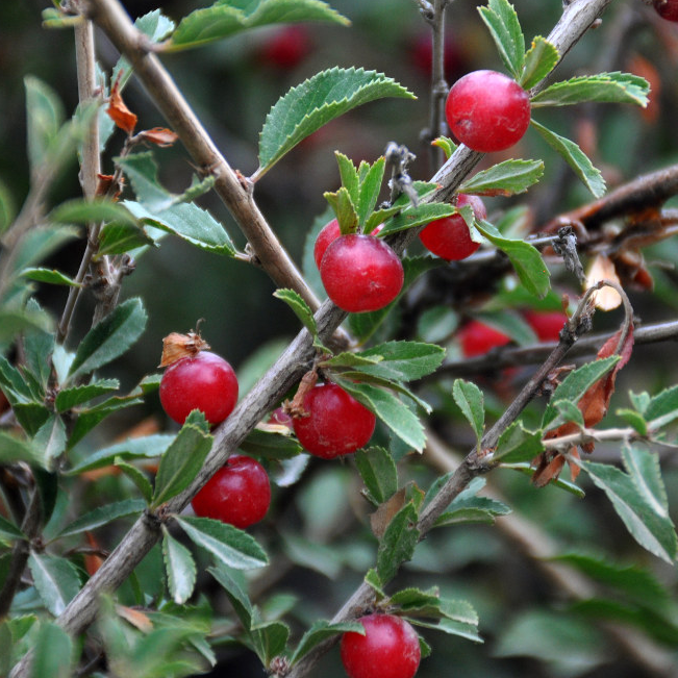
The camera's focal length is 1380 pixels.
distance from the ripe red cherry at (487, 110) to the green leaf at (249, 15) ... 28 mm
